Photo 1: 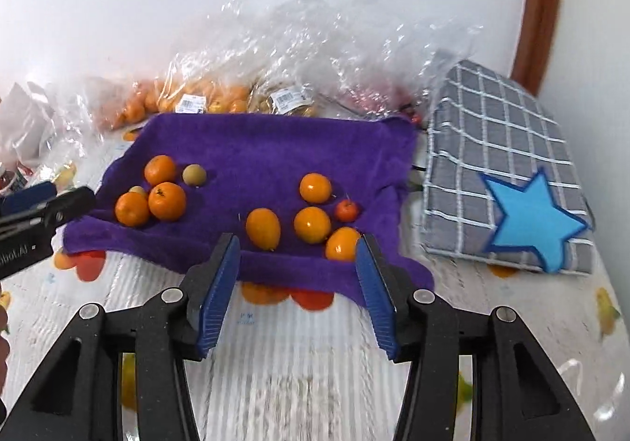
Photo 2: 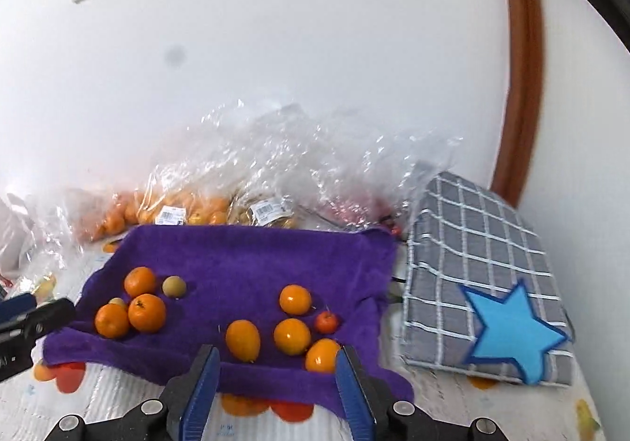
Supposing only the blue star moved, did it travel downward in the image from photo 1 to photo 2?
Yes.

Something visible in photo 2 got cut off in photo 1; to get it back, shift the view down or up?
Up.

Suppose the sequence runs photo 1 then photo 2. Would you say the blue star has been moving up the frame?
No.

